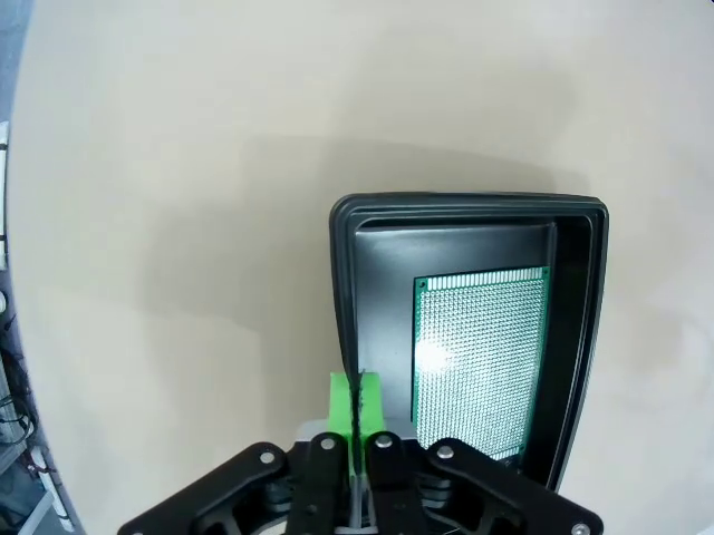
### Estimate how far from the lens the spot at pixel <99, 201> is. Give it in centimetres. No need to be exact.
17

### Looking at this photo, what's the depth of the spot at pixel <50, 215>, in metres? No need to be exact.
0.17

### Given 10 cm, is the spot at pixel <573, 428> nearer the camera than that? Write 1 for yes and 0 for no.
0

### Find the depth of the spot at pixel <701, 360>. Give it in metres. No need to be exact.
0.23

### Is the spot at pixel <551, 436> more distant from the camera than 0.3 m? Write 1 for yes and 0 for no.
0

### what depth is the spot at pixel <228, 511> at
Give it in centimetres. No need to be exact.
8

